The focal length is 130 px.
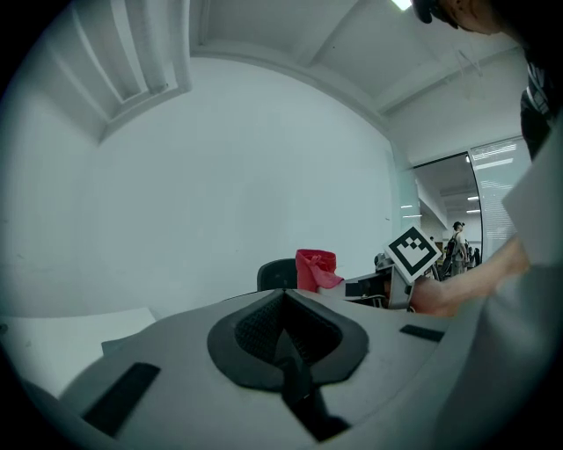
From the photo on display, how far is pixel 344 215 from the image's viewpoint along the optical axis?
2.900 ft

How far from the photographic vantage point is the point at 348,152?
3.173 ft

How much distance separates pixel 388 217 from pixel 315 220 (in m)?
0.941

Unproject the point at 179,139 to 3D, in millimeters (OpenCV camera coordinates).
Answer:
(-540, -449, 523)

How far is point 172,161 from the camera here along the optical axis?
0.511 metres

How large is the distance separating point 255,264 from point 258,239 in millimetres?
124

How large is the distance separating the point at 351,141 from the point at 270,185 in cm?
92.4

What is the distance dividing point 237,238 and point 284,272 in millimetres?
342

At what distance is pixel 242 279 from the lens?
608 millimetres

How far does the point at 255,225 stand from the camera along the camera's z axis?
0.654 meters

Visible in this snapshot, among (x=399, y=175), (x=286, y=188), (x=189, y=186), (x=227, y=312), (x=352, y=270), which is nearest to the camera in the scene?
(x=227, y=312)

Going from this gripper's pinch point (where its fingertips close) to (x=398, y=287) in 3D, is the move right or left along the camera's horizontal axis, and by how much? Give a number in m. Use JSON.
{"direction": "right", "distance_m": 0.136}

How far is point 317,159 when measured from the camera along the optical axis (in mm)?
831

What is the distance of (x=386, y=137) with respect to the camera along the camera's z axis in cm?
134.3

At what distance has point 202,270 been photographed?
1.790ft

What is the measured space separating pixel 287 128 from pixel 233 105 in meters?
0.379

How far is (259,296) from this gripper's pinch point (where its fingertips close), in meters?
0.032

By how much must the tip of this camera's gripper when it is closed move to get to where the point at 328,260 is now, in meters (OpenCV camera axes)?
(0.069, 0.007, 0.100)

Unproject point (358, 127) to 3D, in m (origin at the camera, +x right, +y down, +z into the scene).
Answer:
(0.785, -1.001, 1.084)

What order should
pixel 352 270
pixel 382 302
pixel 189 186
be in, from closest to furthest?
pixel 382 302 → pixel 189 186 → pixel 352 270

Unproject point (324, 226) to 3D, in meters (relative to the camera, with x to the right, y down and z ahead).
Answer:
(0.261, 0.013, 0.810)

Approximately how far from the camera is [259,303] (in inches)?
3.13

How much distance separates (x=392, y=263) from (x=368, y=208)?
41.31 inches

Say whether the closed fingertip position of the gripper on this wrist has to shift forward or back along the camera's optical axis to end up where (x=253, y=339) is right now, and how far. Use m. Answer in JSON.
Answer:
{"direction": "back", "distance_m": 0.045}

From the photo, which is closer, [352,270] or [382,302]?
[382,302]

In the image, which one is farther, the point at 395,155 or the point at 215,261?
the point at 395,155

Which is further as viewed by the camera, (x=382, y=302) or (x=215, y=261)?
(x=215, y=261)
